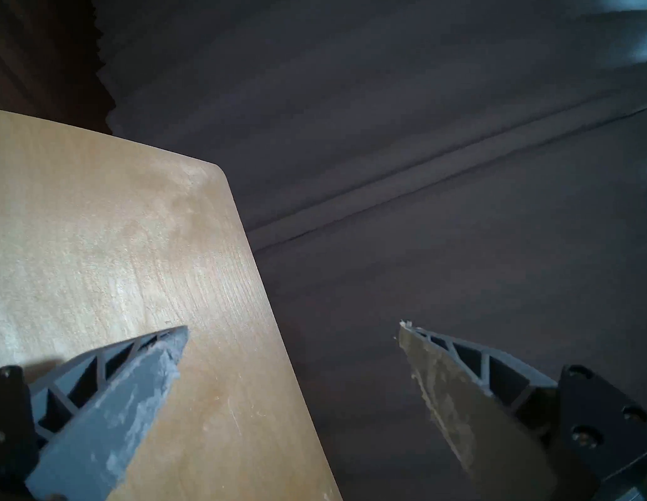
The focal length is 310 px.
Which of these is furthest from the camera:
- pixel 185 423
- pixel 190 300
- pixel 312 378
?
pixel 312 378

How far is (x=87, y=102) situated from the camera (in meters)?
1.030

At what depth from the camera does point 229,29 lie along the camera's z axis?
95.9 cm

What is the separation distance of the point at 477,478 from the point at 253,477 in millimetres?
284

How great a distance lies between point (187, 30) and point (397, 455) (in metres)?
1.673

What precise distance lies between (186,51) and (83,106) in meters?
0.469

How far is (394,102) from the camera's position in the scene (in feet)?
2.845

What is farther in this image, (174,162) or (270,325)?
(270,325)

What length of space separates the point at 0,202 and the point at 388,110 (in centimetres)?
91.3

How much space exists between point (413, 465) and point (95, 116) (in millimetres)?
1748

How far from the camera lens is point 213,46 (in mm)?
978

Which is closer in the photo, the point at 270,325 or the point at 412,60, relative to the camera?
the point at 270,325

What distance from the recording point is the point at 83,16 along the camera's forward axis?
105.5 centimetres

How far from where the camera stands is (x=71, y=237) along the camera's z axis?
0.598 ft

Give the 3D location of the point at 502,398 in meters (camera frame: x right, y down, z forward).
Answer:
(0.047, 0.038, 0.075)

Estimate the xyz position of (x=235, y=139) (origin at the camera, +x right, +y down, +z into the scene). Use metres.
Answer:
(-0.293, -0.374, 0.989)

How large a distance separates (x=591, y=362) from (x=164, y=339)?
1156 mm

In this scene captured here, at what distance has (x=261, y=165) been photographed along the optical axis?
3.204ft

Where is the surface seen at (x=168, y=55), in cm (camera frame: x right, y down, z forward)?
(-58.1, -74.7, 102.4)

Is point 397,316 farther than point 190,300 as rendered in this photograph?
Yes

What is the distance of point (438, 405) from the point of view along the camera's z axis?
0.089 m

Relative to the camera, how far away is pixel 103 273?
20.0 cm

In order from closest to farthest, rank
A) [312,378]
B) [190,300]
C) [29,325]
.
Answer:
1. [29,325]
2. [190,300]
3. [312,378]
